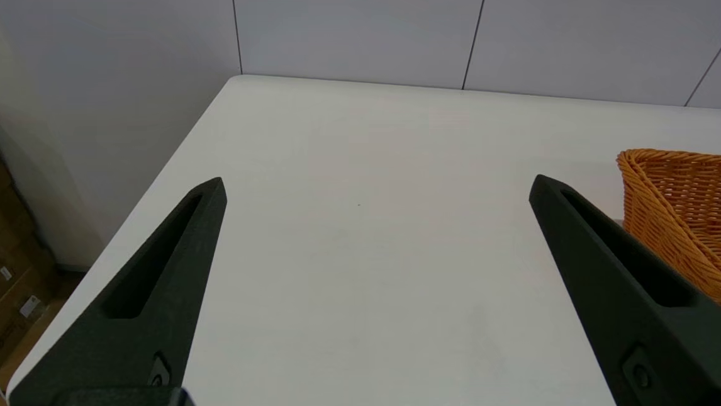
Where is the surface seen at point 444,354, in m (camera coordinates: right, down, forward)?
(0.066, 0.119, 0.319)

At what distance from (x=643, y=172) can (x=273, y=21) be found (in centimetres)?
53.9

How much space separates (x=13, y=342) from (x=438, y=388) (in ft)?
3.501

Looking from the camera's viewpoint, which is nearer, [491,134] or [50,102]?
[491,134]

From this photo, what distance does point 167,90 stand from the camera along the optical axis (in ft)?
2.312

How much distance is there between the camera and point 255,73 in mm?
689

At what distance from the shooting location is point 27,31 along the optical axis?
64.1cm

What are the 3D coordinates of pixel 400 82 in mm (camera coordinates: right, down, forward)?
(68, -208, 702)

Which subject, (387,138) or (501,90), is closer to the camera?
(387,138)

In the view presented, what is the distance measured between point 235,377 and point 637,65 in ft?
2.531

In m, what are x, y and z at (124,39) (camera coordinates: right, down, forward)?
(-0.383, -0.264, 0.649)

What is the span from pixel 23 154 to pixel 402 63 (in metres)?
0.769

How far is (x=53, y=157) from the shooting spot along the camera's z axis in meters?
0.800

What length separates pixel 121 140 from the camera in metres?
0.772

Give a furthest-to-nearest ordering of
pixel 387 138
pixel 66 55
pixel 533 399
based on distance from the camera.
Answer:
pixel 66 55 → pixel 387 138 → pixel 533 399

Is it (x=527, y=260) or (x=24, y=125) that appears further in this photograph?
(x=24, y=125)

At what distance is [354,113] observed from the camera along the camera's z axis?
611mm

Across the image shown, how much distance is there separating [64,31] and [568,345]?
2.679 ft

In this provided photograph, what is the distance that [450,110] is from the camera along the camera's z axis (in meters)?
0.647

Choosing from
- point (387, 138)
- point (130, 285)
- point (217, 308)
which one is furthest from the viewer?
point (387, 138)

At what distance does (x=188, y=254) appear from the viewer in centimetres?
8.9

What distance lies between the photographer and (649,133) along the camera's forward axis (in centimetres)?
65.0

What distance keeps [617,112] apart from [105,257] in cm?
77.8
